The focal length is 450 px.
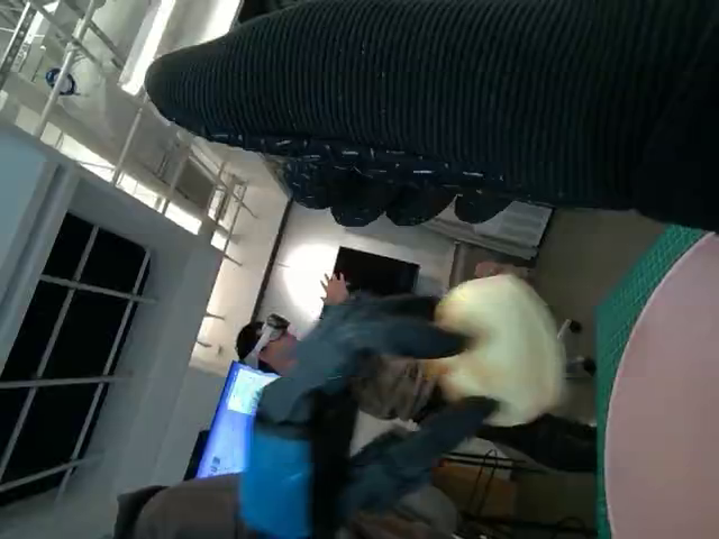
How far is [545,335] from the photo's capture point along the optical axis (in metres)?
0.198

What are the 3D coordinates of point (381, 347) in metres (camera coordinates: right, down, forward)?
(0.010, 0.034, 0.193)

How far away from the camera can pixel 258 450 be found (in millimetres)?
198

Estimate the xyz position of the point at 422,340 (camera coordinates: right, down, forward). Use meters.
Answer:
(0.027, 0.031, 0.192)

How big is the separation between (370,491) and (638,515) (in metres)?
0.145

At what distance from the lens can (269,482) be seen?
0.643 feet

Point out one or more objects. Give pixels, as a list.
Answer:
- blue screen [229,422]
- person [270,344]

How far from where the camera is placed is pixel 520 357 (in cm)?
19.8

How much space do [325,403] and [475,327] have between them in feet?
0.251

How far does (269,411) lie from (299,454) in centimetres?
2.3

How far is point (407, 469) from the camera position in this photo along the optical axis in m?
0.211

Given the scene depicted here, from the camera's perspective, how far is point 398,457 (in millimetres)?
212

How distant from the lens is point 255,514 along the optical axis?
20.0 centimetres

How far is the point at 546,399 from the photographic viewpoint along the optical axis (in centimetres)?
19.7

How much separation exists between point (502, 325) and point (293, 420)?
0.102m
